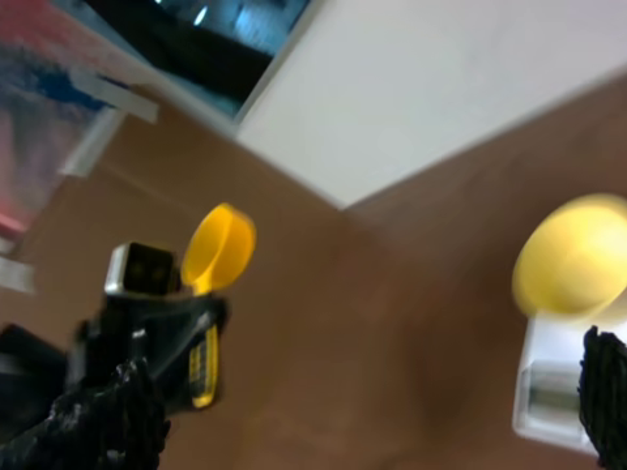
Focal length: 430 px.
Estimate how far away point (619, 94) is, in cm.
54.0
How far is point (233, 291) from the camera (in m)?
0.997
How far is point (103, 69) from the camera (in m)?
0.931
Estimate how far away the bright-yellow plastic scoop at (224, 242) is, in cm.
31.8
